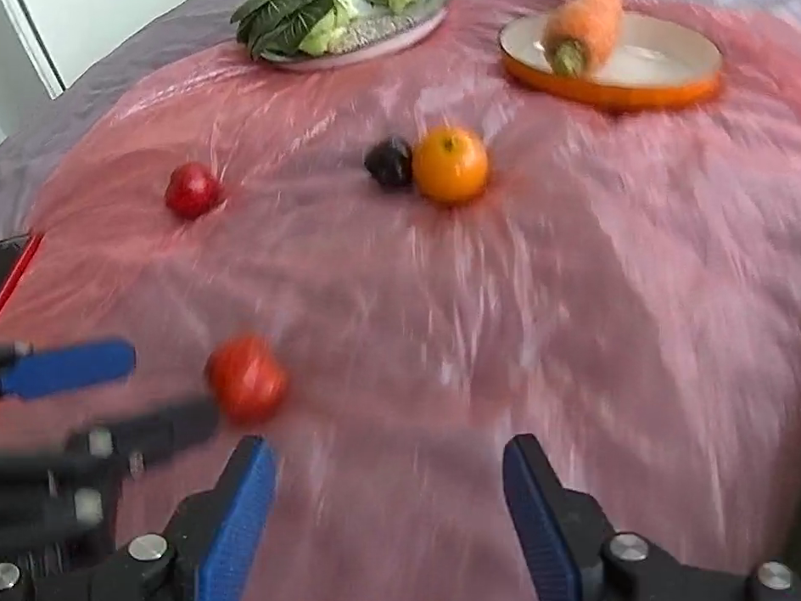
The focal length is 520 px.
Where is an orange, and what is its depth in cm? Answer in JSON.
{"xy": [447, 160], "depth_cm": 24.7}
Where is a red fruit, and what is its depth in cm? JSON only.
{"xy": [193, 187], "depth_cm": 29.0}
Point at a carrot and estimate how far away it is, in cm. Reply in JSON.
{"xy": [579, 30], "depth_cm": 29.1}
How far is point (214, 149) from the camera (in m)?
0.326
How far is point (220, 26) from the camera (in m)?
0.517
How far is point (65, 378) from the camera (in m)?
0.174
